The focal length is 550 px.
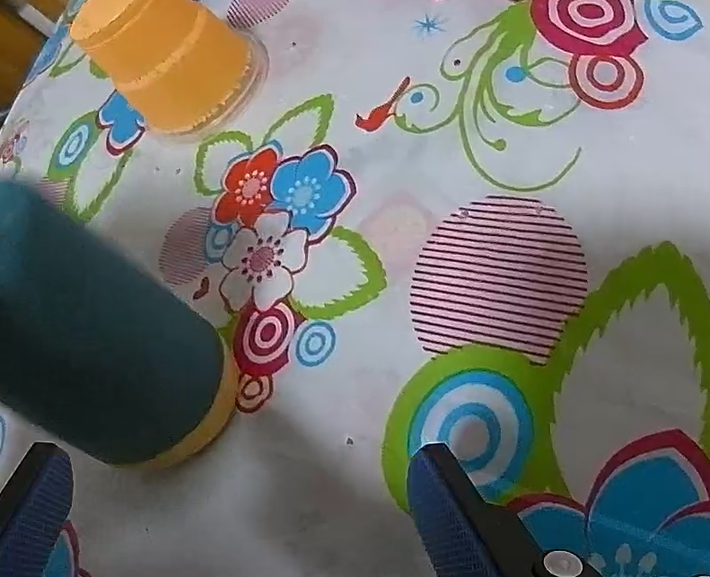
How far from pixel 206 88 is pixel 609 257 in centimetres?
19.2

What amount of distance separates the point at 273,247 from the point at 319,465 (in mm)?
89

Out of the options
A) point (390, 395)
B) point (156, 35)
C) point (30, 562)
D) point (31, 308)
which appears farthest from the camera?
point (156, 35)

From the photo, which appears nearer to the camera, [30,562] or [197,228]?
[30,562]

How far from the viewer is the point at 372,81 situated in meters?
0.231

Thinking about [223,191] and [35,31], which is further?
[35,31]

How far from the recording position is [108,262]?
0.477 feet

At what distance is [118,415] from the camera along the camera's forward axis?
6.02 inches

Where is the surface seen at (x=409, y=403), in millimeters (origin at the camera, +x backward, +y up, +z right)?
(-167, -35, 17)

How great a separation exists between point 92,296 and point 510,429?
12.3 cm

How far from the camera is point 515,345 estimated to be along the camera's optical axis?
6.34 inches

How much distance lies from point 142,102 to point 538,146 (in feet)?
0.608

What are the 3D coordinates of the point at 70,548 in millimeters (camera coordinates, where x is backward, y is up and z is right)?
(-195, -113, -118)

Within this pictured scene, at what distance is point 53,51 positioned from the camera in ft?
1.454

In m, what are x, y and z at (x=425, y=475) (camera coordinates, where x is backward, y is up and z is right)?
(-0.110, -0.038, 0.016)

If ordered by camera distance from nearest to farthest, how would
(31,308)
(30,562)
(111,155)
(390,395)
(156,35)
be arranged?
(30,562), (31,308), (390,395), (156,35), (111,155)

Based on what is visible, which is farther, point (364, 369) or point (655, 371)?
point (364, 369)

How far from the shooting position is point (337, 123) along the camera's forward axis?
22.8 cm

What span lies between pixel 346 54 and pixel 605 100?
0.123m

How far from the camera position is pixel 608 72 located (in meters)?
0.181

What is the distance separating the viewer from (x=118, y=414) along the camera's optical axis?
15.3 cm

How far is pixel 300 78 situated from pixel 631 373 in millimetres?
195

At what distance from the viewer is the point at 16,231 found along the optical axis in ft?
0.380
